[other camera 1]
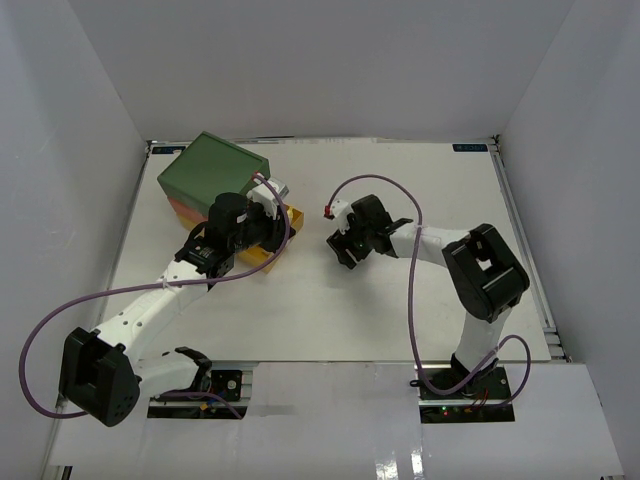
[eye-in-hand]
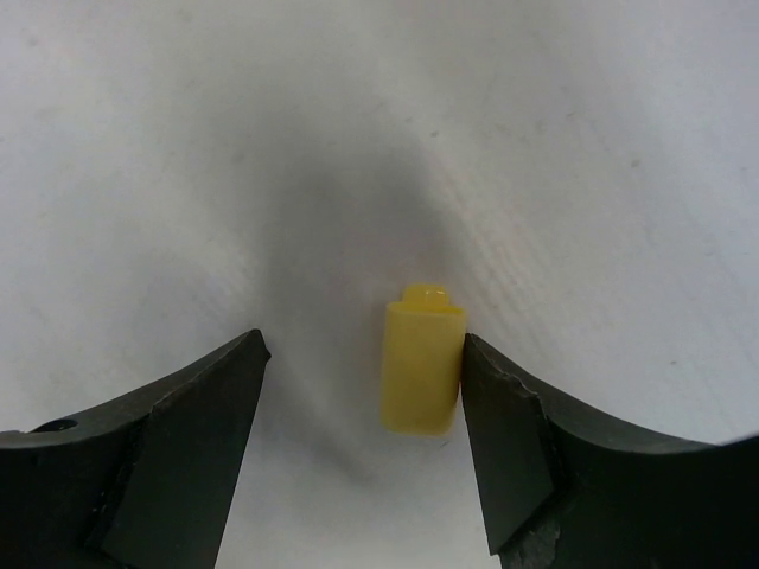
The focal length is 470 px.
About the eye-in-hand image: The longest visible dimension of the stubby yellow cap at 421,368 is 46 millimetres.
